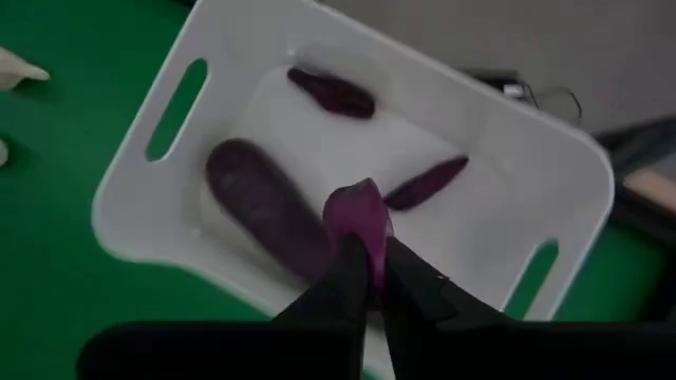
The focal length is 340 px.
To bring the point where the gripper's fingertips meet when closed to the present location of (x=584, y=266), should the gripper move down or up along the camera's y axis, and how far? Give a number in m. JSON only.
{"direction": "down", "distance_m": 0.029}

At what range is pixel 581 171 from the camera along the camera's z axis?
15.0 cm

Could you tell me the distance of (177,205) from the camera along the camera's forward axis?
205mm

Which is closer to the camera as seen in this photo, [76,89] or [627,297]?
[627,297]

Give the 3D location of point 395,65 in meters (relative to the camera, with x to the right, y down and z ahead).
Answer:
(0.027, -0.061, 0.165)

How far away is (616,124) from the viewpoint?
0.218 m

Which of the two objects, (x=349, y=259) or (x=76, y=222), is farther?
(x=76, y=222)

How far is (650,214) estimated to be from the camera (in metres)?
0.207

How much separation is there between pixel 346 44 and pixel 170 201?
0.429ft

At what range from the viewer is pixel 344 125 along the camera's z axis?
0.223 m

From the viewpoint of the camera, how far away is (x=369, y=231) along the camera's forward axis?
0.336 ft

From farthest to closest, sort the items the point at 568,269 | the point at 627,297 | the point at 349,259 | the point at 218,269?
the point at 627,297 > the point at 218,269 > the point at 568,269 > the point at 349,259

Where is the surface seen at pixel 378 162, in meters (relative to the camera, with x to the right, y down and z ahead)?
(0.025, -0.019, 0.221)

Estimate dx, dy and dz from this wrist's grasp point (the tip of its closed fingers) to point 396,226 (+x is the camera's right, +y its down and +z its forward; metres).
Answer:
(0.026, 0.004, 0.110)

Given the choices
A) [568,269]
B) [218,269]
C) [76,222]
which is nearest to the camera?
[568,269]

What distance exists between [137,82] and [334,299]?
0.243 meters

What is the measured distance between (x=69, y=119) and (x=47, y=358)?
0.167 meters

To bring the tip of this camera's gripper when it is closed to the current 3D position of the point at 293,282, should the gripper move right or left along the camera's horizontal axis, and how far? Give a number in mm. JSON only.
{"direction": "left", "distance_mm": 39}

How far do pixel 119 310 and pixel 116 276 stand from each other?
24mm

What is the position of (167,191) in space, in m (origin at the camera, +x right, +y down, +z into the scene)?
(-0.097, 0.000, 0.192)

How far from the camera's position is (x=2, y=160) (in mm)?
231

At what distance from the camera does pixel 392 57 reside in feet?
0.519

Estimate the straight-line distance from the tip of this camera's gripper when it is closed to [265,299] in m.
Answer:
0.098

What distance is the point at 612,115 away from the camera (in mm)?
218

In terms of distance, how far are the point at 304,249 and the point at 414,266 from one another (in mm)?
112

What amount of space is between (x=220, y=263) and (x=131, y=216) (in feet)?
0.172
